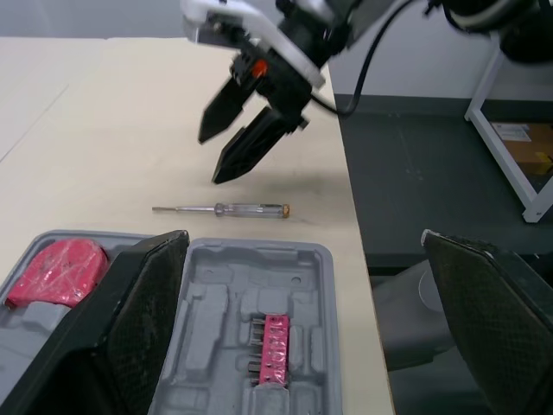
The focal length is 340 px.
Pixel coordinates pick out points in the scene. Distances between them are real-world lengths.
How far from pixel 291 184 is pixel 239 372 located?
193mm

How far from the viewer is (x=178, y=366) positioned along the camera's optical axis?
0.717 ft

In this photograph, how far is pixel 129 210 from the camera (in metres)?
0.323

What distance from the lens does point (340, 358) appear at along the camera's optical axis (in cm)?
23.7

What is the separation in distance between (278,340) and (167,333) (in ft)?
0.531

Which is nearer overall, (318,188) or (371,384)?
(371,384)

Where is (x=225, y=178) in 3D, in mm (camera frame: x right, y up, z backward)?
(-48, 27, -298)

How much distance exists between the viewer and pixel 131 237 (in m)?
0.282

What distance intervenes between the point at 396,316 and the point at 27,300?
35.6 centimetres

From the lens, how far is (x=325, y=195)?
347 millimetres

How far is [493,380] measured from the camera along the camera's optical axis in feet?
0.226

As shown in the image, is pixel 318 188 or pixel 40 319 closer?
pixel 40 319

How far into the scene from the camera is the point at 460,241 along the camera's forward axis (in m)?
0.085

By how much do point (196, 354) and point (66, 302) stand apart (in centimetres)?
10.6

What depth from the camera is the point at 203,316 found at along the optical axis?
0.786ft

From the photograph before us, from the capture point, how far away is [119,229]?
0.307m

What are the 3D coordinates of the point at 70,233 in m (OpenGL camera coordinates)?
(-0.177, -0.021, -0.283)

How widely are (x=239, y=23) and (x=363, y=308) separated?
0.220 metres

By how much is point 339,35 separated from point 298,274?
183 millimetres

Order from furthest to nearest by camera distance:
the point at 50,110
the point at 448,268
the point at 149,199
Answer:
the point at 50,110
the point at 149,199
the point at 448,268

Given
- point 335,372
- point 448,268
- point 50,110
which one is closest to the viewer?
point 448,268

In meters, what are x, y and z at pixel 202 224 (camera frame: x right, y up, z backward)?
(-0.071, -0.014, -0.314)
